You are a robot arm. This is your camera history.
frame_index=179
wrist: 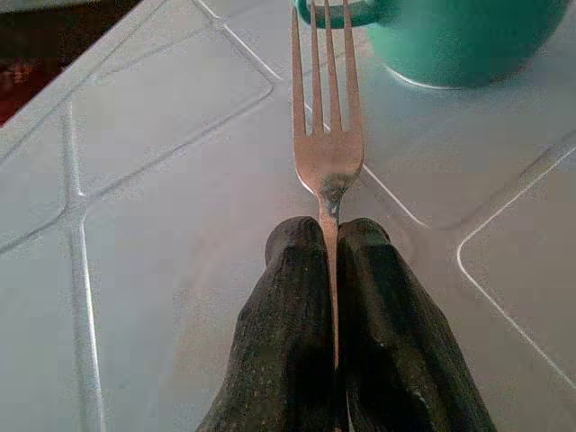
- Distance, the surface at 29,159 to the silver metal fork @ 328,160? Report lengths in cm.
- ~14.9 cm
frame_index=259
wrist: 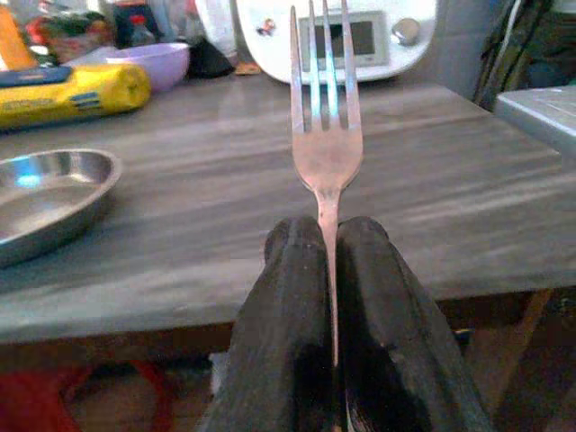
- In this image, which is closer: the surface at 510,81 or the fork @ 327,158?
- The fork @ 327,158
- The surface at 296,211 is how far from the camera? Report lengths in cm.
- ~26.5 cm
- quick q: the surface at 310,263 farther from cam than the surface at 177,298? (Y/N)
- N
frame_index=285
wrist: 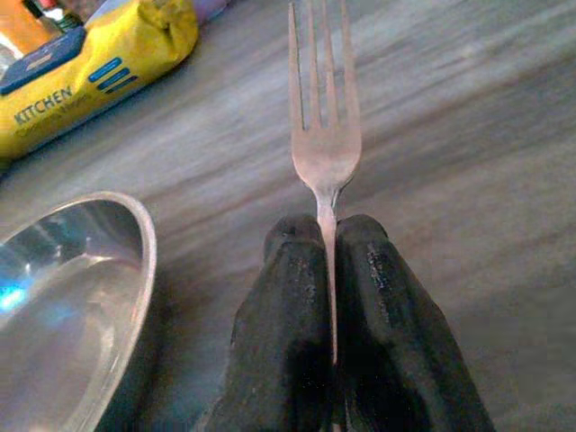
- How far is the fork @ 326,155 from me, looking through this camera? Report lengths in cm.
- ~12.3 cm
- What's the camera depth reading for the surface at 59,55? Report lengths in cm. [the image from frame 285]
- ~32.5 cm
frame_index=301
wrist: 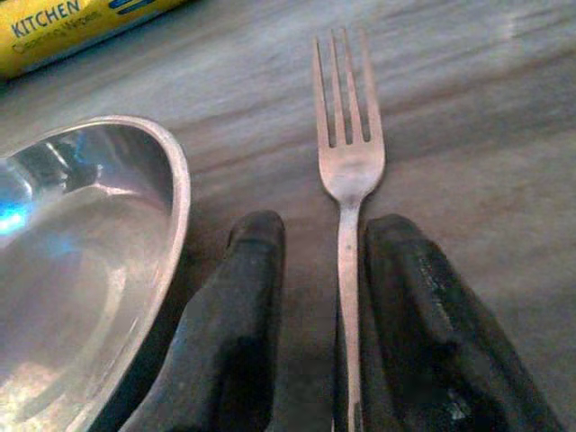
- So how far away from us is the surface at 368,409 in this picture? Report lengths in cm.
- ~7.8 cm
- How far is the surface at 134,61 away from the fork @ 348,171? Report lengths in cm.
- ~21.5 cm
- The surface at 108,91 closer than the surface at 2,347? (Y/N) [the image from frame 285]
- N
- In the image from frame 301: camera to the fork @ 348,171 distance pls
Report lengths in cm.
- ~11.9 cm
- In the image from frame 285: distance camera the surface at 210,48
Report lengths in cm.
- ~33.8 cm
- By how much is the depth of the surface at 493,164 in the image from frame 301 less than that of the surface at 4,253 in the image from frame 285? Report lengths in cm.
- 7.2 cm
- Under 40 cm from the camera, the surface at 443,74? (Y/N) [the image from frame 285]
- Y
